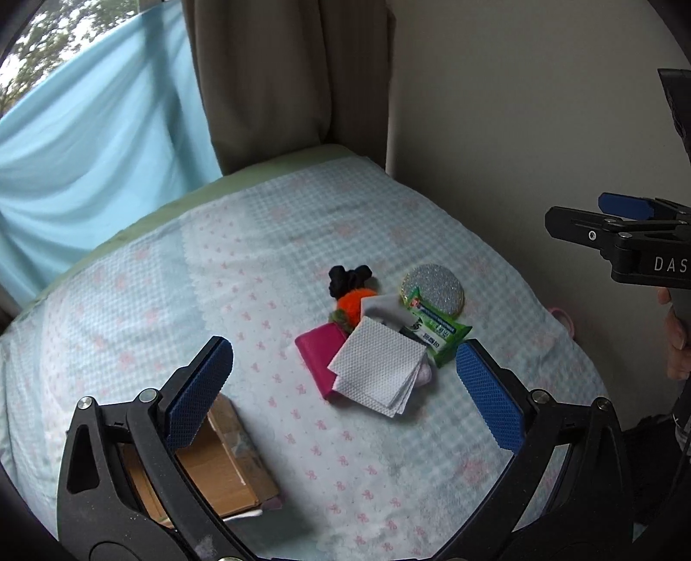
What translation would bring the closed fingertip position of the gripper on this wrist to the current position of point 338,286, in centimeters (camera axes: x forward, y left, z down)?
(27.6, 1.2, -0.3)

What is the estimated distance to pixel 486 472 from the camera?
0.795 feet

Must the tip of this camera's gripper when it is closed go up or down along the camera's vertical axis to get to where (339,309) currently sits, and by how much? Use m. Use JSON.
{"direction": "down", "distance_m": 0.027}

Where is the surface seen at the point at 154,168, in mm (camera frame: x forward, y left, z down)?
(710, 676, -342)

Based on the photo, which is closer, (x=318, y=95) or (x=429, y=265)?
(x=429, y=265)

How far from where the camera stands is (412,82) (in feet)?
2.034

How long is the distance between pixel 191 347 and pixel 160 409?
1.282 feet

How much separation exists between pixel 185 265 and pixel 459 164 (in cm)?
71.6

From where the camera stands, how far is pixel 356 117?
0.755 meters

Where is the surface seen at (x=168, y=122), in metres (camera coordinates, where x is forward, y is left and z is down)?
(0.644, 0.594, -0.475)

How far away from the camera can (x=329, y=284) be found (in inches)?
17.98

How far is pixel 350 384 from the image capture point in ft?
1.019

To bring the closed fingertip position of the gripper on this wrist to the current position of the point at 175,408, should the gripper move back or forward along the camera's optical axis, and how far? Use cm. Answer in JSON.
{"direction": "back", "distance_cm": 6.8}

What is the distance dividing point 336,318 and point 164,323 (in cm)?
32.8

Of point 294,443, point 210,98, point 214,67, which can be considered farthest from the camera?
point 210,98

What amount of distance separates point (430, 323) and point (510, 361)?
159mm

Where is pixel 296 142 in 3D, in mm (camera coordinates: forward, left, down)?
(747, 154, -377)

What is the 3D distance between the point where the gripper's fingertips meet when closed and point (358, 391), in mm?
219

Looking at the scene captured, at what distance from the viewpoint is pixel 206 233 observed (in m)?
0.541

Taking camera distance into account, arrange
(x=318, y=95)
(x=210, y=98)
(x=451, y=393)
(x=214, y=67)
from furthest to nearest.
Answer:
(x=318, y=95), (x=210, y=98), (x=214, y=67), (x=451, y=393)

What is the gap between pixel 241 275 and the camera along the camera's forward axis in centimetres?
46.9

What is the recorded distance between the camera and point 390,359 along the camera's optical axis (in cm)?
32.8

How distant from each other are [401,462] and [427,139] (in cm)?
77.3

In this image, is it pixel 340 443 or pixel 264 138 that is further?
pixel 264 138

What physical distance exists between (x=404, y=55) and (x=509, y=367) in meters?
0.809

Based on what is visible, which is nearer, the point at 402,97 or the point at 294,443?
the point at 294,443

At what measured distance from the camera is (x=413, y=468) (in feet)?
0.873
